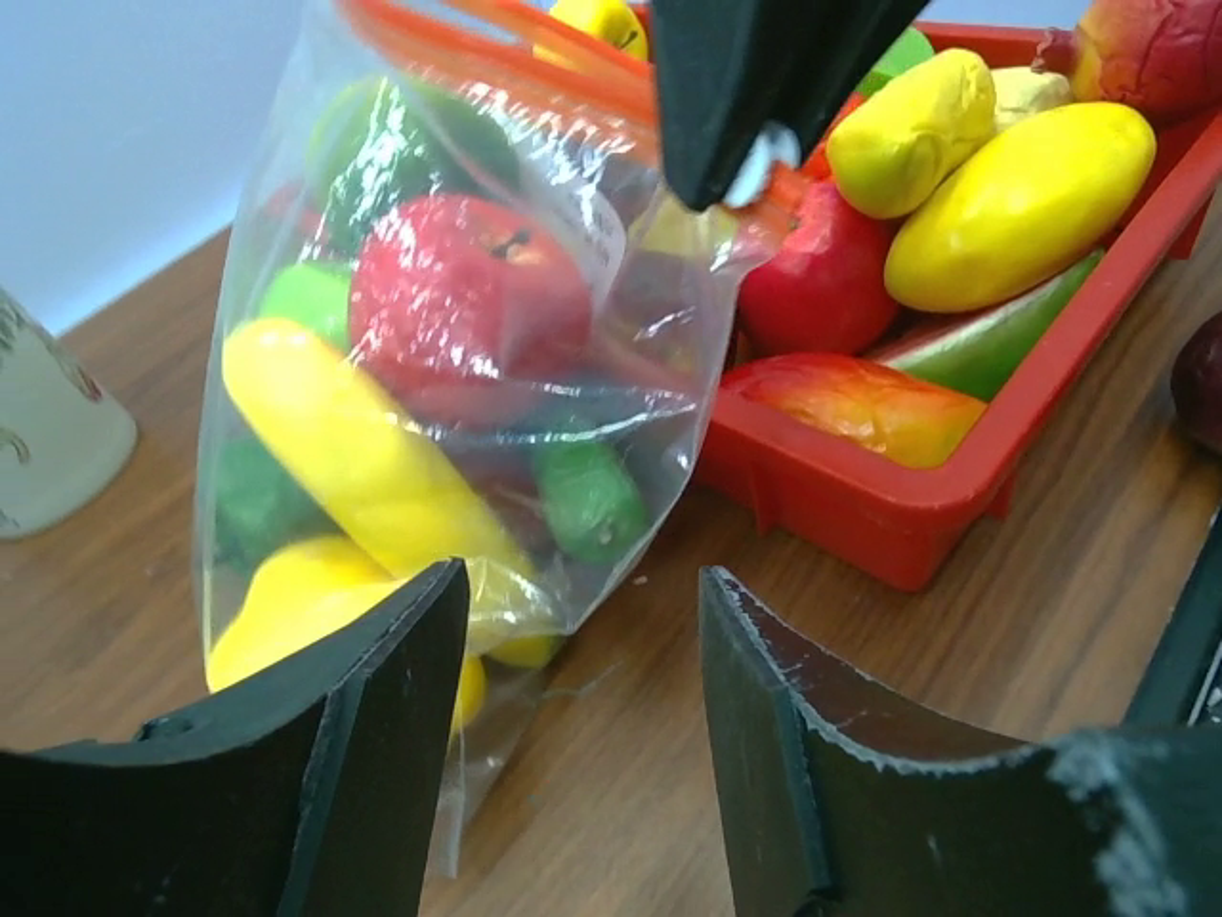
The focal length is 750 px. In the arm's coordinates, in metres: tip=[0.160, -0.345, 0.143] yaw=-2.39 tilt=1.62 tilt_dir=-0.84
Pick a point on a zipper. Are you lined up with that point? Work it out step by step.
Zipper: at (608, 81)
Going straight down, the gripper lands at: (700, 815)
Error right in the picture ~ 0.024 m (as if seen from straight overhead; perspective puts the point's pixel left of the landing spot)
Error up in the picture ~ 0.068 m
Picture right, in the arm's axes = (cos(yaw), sin(yaw)) = (cos(-2.39), sin(-2.39)) = (-0.731, -0.683)
Picture up, in the arm's axes = (-sin(yaw), cos(yaw)) = (0.683, -0.731)
Move = error right * picture right + error up * picture up = 0.024 * (-0.731, -0.683) + 0.068 * (0.683, -0.731) = (0.029, -0.066) m
New position = tip + move = (0.160, -0.345) + (0.029, -0.066) = (0.189, -0.411) m
Distance to move = sqrt(0.029**2 + (-0.066)**2) = 0.072 m
Lined up (within 0.02 m)? 0.072 >= 0.02, so no
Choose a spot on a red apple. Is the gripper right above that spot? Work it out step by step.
Red apple: at (816, 297)
Going straight down, the gripper lands at: (700, 815)
Error right in the picture ~ 0.075 m
Error up in the picture ~ 0.175 m
Picture right, in the arm's axes = (cos(yaw), sin(yaw)) = (cos(-2.39), sin(-2.39)) = (-0.731, -0.683)
Picture up, in the arm's axes = (-sin(yaw), cos(yaw)) = (0.683, -0.731)
Move = error right * picture right + error up * picture up = 0.075 * (-0.731, -0.683) + 0.175 * (0.683, -0.731) = (0.065, -0.179) m
New position = tip + move = (0.160, -0.345) + (0.065, -0.179) = (0.225, -0.524) m
Distance to move = sqrt(0.065**2 + (-0.179)**2) = 0.190 m
Lined up (within 0.02 m)? 0.190 >= 0.02, so no
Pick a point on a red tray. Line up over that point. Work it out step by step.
Red tray: at (892, 520)
Going straight down, the gripper lands at: (700, 815)
Error right in the picture ~ 0.073 m
Error up in the picture ~ 0.050 m
Picture right, in the arm's axes = (cos(yaw), sin(yaw)) = (cos(-2.39), sin(-2.39)) = (-0.731, -0.683)
Picture up, in the arm's axes = (-sin(yaw), cos(yaw)) = (0.683, -0.731)
Move = error right * picture right + error up * picture up = 0.073 * (-0.731, -0.683) + 0.050 * (0.683, -0.731) = (-0.019, -0.086) m
New position = tip + move = (0.160, -0.345) + (-0.019, -0.086) = (0.141, -0.431) m
Distance to move = sqrt((-0.019)**2 + (-0.086)**2) = 0.088 m
Lined up to begin with (within 0.02 m)? 0.088 >= 0.02, so no
